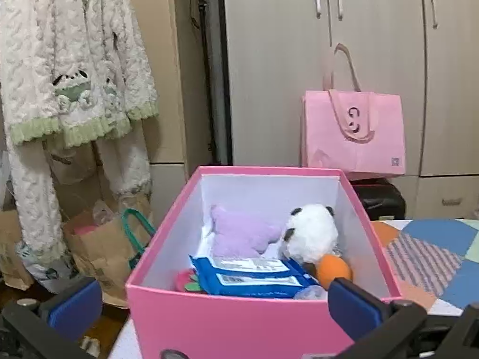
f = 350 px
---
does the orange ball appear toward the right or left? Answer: Right.
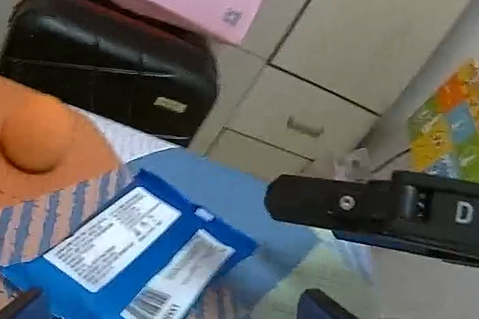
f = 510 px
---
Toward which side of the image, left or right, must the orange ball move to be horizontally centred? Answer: Right.
